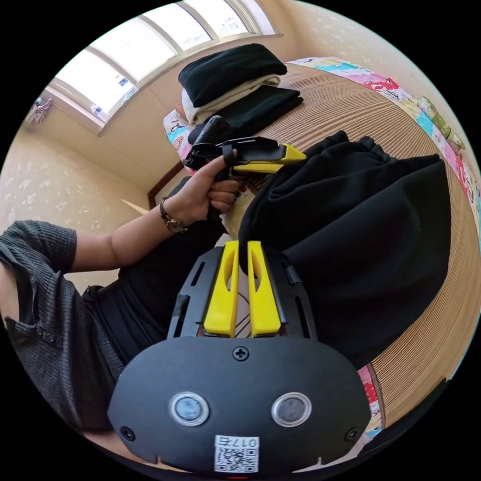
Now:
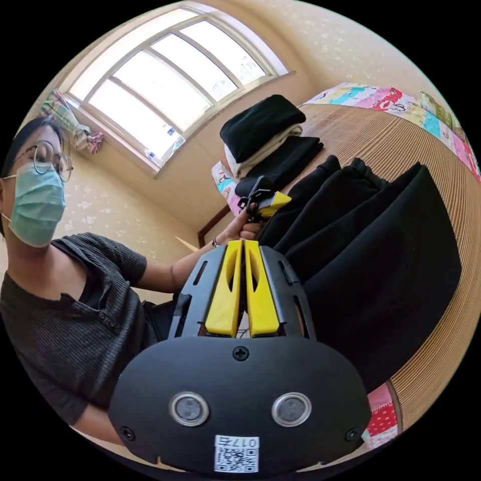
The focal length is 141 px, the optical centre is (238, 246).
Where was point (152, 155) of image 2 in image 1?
[98, 110]
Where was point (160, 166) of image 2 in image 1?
[106, 120]
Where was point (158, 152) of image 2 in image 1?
[105, 106]
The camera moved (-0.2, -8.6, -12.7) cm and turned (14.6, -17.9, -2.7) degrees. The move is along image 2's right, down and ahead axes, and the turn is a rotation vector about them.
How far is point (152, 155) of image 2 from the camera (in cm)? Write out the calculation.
Match in image 1: (98, 110)
Lens distortion: too large to triangulate
Depth by eye ≈ 153.4 cm
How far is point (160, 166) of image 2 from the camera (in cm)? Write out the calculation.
Match in image 1: (106, 120)
Lens distortion: too large to triangulate
Depth by eye ≈ 163.7 cm
